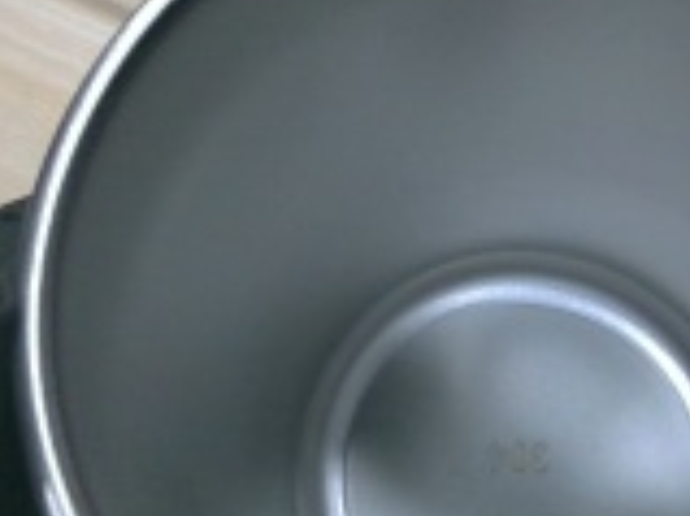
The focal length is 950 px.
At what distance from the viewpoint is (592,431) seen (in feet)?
0.320

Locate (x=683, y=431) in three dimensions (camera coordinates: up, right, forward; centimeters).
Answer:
(-1.8, 3.5, 9.6)

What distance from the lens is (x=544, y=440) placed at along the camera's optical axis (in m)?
0.098

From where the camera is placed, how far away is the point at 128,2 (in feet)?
0.853

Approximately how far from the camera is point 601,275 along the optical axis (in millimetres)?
99

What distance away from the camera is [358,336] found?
0.101m

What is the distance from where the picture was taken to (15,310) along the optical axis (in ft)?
0.233

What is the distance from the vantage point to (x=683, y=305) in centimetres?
9.6

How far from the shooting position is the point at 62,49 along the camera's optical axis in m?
0.256

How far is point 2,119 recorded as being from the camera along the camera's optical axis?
0.250 meters
